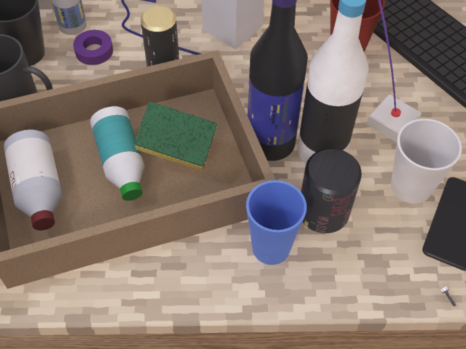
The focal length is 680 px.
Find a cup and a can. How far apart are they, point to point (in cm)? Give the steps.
Cup: pixel (426, 152), depth ≈ 98.0 cm
Can: pixel (330, 189), depth ≈ 86.7 cm
Gap in the image plane ≈ 16.3 cm
Depth gap = 98.0 - 86.7 = 11.3 cm
Total distance = √(gap in the image plane² + depth gap²) = √(16.3² + 11.3²) = 19.8 cm
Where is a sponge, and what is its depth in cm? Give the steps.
Position in the image: (175, 135)
Opposite edges: (140, 124), (209, 147)
Size in the image = √((209 - 140)² + (147 - 124)²) = 73 px
Physical size ≈ 10.1 cm
Depth = focal length × physical size / size in the image = 680 × 10.1 / 73 = 94.1 cm
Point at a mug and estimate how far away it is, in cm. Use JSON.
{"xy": [19, 73], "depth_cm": 99.2}
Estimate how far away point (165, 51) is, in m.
1.029
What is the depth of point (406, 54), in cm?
113.3
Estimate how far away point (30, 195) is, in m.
0.914
